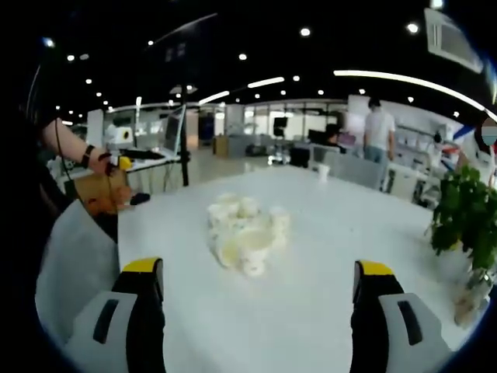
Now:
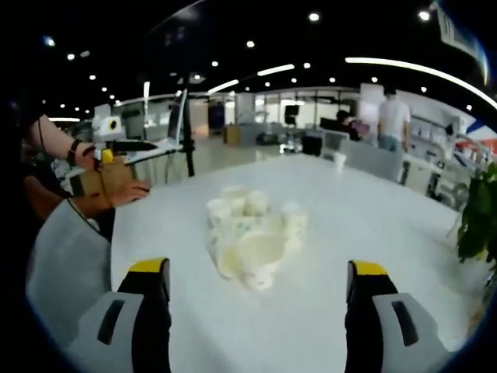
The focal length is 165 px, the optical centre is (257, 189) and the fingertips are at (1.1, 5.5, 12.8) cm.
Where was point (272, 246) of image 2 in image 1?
[262, 239]
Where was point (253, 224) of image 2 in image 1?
[246, 223]
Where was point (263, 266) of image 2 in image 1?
[256, 252]
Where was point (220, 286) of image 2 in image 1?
[220, 274]
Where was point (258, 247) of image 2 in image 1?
[252, 239]
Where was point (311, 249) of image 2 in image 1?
[295, 245]
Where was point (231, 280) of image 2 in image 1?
[228, 269]
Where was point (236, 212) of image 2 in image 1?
[232, 215]
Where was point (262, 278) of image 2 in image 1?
[256, 264]
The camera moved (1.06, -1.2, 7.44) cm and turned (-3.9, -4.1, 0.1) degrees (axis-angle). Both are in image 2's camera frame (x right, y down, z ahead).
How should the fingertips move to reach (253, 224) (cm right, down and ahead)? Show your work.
Match in image 1: (246, 223)
Lens distortion: too large to triangulate
Estimated depth ~ 31.5 cm
Right of the camera = (x - centre x) * depth / focal length = (253 - 257) * 31.5 / 165 = -0.8 cm
Down from the camera = (y - centre y) * depth / focal length = (224 - 189) * 31.5 / 165 = 6.7 cm
Offset = (right, down, depth) - fingertips = (-0.8, 6.7, 31.5) - (1.1, 5.5, 12.8) = (-1.9, 1.2, 18.7) cm
Would closing now pinch that exact spot? no
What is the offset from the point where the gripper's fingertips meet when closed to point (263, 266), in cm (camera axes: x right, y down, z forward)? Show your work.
Match in image 1: (256, 252)
Lens distortion: too large to triangulate
Estimated depth ~ 20.0 cm
Right of the camera ~ 0.9 cm
Down from the camera ~ 10.1 cm
Offset = (right, down, depth) - fingertips = (0.9, 10.1, 20.0) - (1.1, 5.5, 12.8) = (-0.2, 4.6, 7.2) cm
Would closing now pinch that exact spot? no
